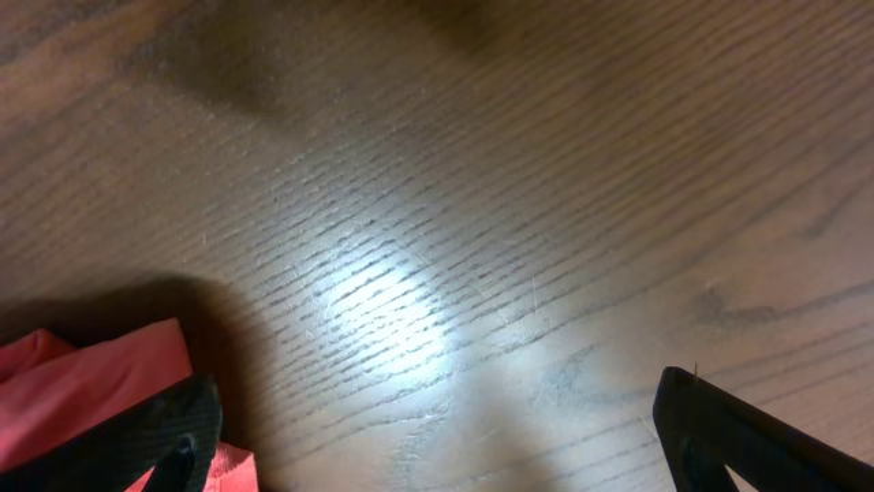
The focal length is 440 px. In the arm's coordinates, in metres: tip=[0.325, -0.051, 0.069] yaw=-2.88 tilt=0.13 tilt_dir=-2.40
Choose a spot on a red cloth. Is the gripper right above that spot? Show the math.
Red cloth: pixel (68, 387)
Spot straight below the gripper: (409, 257)
Offset right in the picture ≈ -0.117 m
Offset up in the picture ≈ -0.032 m
Picture right, in the arm's axes = (cos(yaw), sin(yaw)) = (cos(-2.88), sin(-2.88)) = (-0.966, -0.259)
Picture up, in the arm's axes = (-sin(yaw), cos(yaw)) = (0.259, -0.966)
Move = offset right × picture right + offset up × picture up = -0.117 × (-0.966, -0.259) + (-0.032) × (0.259, -0.966) = (0.105, 0.061) m
New position = tip + move = (0.325, -0.051) + (0.105, 0.061) = (0.430, 0.010) m
Length of the move = √(0.105² + 0.061²) = 0.121 m
Lined up (within 0.02 m)? 0.121 ≥ 0.02, so no
